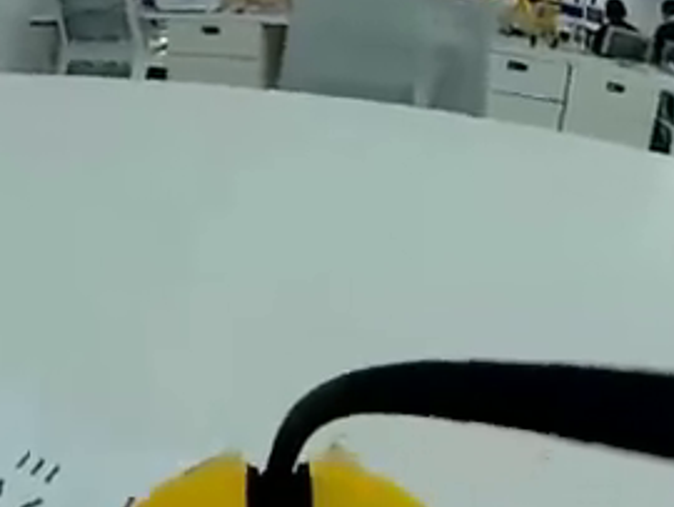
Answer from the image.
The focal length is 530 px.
[request] Now find how far the spot at x=527, y=450 is from the spot at x=470, y=305.
Options: 15 centimetres | 24 centimetres | 10 centimetres
[reply] 10 centimetres
[request] Now find how far the spot at x=527, y=101 is from the spot at x=71, y=475.
Options: 198 centimetres | 330 centimetres
[reply] 198 centimetres
[request] Now find how far the spot at x=340, y=111 is from the spot at x=575, y=181.
Options: 16 centimetres | 29 centimetres
[reply] 29 centimetres
[request] How far off is the spot at x=470, y=305 from whoever took this picture?
Options: 27 centimetres | 12 centimetres
[reply] 27 centimetres
[request] How far from the camera would you say the spot at x=71, y=475 is?
Options: 15 centimetres | 7 centimetres
[reply] 15 centimetres
[request] Say which is nearer to the lens: the spot at x=575, y=181 or the spot at x=527, y=450.
Options: the spot at x=575, y=181 | the spot at x=527, y=450
[reply] the spot at x=527, y=450
[request] Tell me the distance between the camera and the spot at x=340, y=111.
Options: 36 centimetres | 62 centimetres
[reply] 62 centimetres
